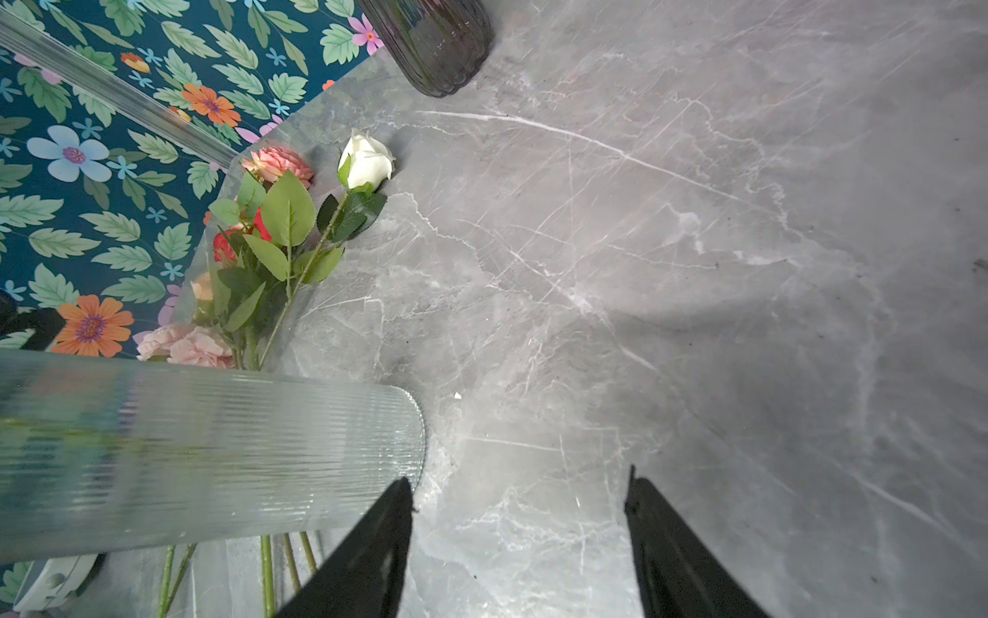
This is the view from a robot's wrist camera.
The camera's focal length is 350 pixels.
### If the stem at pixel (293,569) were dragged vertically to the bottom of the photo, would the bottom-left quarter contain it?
Yes.

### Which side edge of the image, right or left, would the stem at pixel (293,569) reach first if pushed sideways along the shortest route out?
Left.

